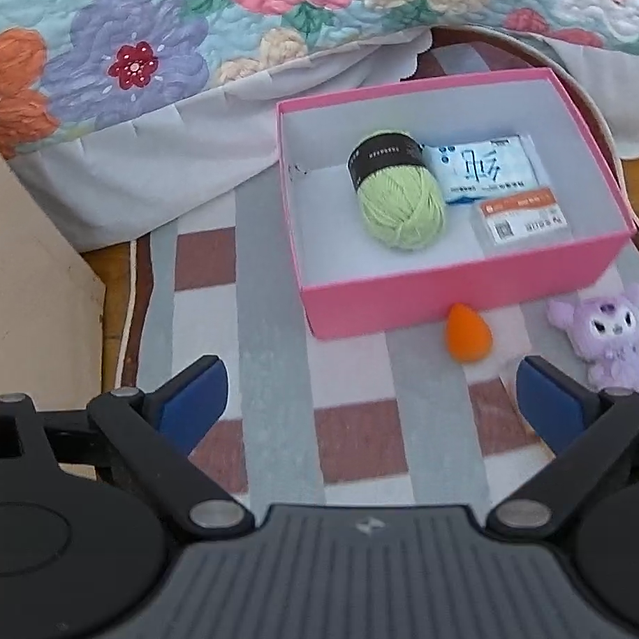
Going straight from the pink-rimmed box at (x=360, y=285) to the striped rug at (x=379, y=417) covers 12.6 cm.
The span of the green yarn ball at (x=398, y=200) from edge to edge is 7.4 cm.
